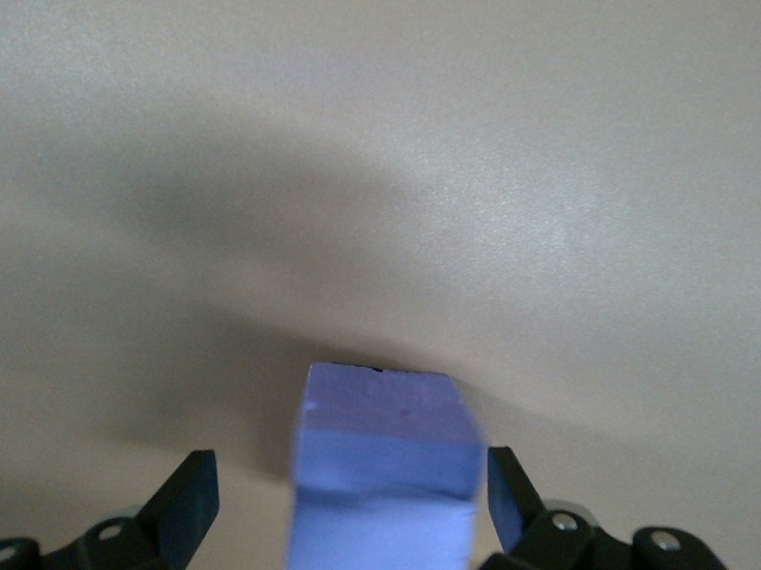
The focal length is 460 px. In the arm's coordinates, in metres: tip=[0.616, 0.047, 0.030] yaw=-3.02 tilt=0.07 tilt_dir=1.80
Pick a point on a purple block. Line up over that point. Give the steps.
Purple block: pixel (392, 450)
Going straight down, the gripper lands at: (353, 454)
Offset right in the image ≈ 0.013 m
Offset up in the image ≈ 0.017 m
Image right, in the arm's axes = (cos(yaw), sin(yaw)) = (cos(-3.02), sin(-3.02)) = (-0.993, -0.121)
Image up, in the arm's axes = (-sin(yaw), cos(yaw)) = (0.121, -0.993)
Move = offset right × image right + offset up × image up = 0.013 × (-0.993, -0.121) + 0.017 × (0.121, -0.993) = (-0.011, -0.018) m
New position = tip + move = (0.616, 0.047) + (-0.011, -0.018) = (0.605, 0.029) m
Distance to move = √((-0.011)² + (-0.018)²) = 0.021 m
Lined up before moving (within 0.02 m)? 0.021 ≥ 0.02, so no
